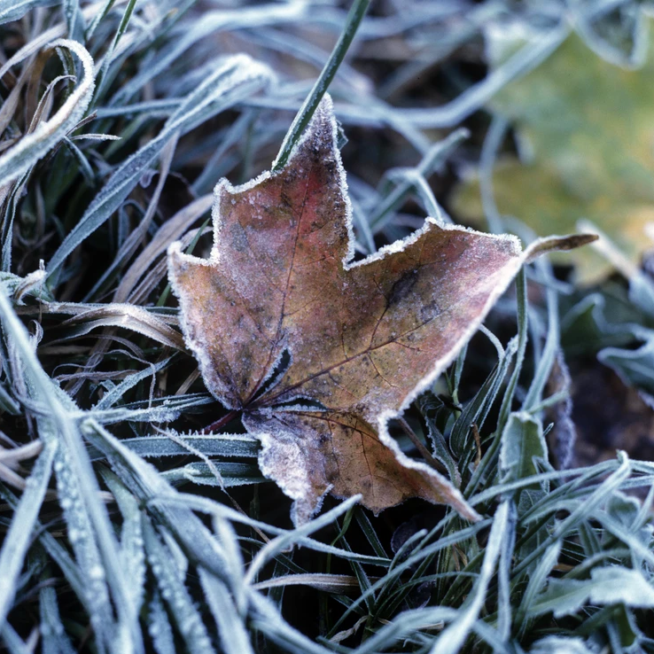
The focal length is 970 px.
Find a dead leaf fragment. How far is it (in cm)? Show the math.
Pixel: (331, 325)
Edge pixels: (296, 148), (385, 506)
Apparent size = √((385 − 296)² + (506 − 148)²) = 369 px
True size ≈ 7.5 cm
Distance from the camera = focal length × true size / apparent size = 970 × 7.5 / 369 = 19.7 cm
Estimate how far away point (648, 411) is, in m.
0.25
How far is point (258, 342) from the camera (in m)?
0.20
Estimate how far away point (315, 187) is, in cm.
19.8
